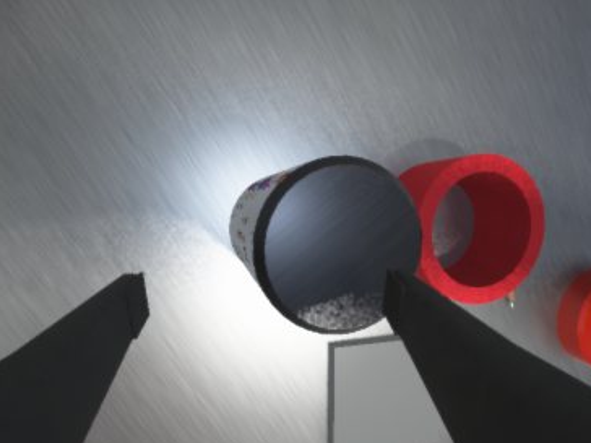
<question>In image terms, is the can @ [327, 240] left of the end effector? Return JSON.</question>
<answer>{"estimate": false}</answer>
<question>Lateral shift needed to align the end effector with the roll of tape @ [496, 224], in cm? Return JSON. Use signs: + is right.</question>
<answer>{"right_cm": 17}</answer>
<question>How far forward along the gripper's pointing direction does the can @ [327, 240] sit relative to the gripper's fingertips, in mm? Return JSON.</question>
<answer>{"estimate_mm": 16}</answer>
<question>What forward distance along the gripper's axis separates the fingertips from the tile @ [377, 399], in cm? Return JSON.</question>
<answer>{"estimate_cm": 9}</answer>
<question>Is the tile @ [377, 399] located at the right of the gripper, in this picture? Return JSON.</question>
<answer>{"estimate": true}</answer>
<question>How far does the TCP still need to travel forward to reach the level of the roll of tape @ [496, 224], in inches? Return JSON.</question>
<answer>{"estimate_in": 5}</answer>
